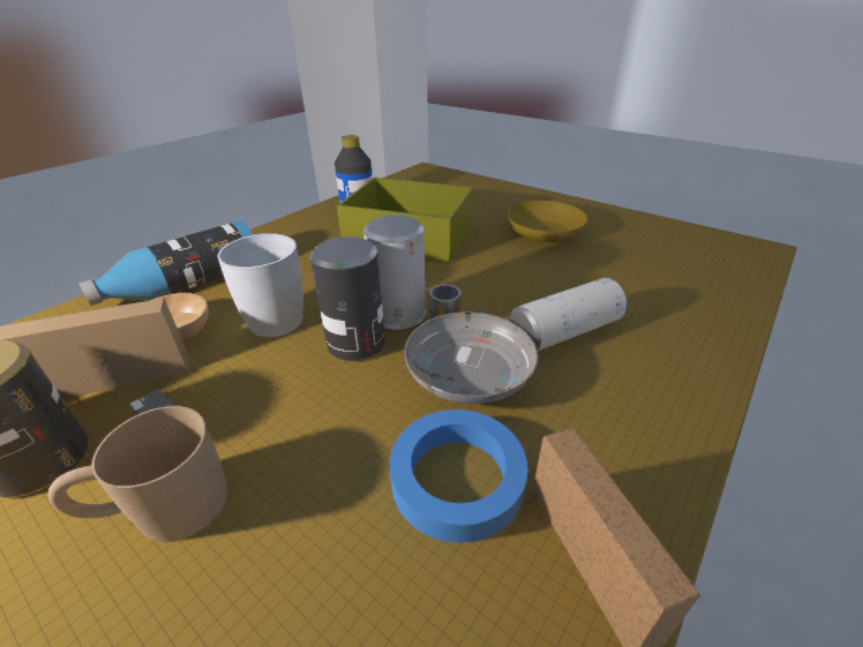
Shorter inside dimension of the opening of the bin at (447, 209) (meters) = 0.13
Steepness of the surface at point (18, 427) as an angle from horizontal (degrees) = 90
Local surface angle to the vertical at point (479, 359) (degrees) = 90
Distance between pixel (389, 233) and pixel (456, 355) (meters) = 0.15
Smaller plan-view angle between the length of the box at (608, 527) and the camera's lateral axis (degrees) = 71
